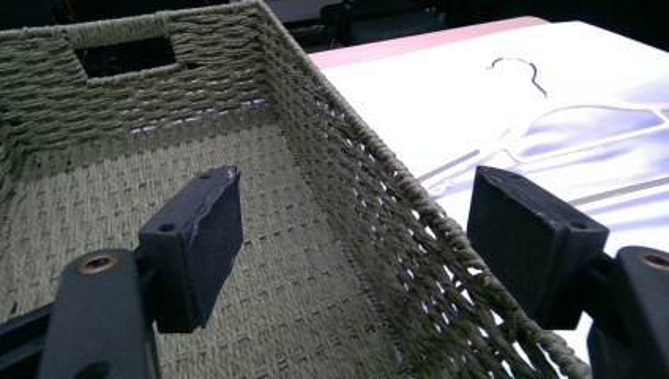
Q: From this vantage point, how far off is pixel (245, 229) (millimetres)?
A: Around 276 mm.
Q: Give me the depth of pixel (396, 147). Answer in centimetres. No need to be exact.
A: It's 36 cm away.
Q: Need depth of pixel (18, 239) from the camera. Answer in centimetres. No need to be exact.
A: Maybe 27 cm.
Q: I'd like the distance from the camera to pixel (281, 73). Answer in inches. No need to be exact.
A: It's 12 in away.
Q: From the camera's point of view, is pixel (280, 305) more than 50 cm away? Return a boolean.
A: false
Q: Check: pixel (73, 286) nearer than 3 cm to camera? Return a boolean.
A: false
